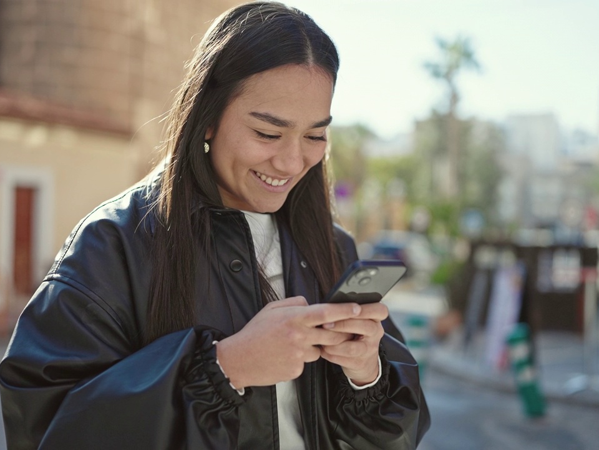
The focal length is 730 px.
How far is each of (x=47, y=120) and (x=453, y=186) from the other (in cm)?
2256

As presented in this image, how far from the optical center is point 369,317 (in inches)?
57.1

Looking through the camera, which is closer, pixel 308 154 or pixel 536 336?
pixel 308 154

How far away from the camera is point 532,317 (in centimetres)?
979

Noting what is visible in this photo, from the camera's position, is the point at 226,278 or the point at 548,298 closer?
the point at 226,278

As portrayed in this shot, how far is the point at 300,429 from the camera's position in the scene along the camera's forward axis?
5.61ft

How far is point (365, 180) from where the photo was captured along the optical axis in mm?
51746

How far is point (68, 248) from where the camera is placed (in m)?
1.57

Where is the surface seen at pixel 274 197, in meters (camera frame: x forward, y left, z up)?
(1.77, 0.06, 0.07)

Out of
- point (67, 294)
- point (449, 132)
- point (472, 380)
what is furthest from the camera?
point (449, 132)

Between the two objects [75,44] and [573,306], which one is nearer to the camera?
[573,306]

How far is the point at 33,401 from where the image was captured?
1.41 m

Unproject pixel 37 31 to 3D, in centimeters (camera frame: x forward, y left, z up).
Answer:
(1827, 655, 482)

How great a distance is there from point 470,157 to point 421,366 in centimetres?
4328

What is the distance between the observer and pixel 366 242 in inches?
1625

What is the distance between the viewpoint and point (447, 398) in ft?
28.3

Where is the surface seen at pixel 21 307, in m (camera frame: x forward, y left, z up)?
(13.22, 5.02, -1.48)

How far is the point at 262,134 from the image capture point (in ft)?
5.44

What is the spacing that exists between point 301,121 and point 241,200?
29 cm

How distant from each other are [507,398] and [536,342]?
4048mm

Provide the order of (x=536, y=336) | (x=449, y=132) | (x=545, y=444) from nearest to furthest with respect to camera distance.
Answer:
(x=545, y=444) → (x=536, y=336) → (x=449, y=132)

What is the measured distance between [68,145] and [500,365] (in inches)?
392

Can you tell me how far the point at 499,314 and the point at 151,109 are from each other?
43.3 ft
